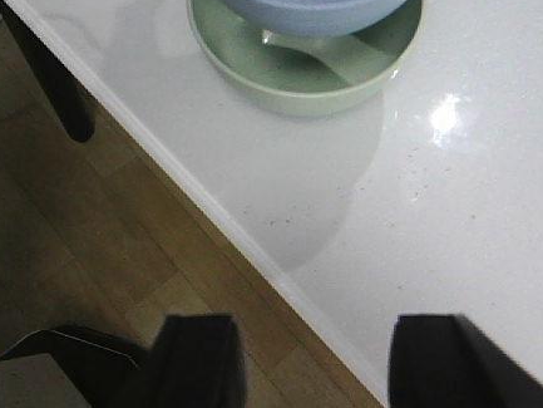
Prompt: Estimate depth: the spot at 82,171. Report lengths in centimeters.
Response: about 123.9 cm

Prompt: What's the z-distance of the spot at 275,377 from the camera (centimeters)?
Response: about 107.4 cm

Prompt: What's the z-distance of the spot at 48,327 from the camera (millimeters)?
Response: about 1122 mm

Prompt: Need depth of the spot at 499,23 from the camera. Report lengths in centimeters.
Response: about 41.0 cm

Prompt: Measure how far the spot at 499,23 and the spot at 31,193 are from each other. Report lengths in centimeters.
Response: about 102.5 cm

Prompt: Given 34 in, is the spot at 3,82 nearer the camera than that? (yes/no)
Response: no

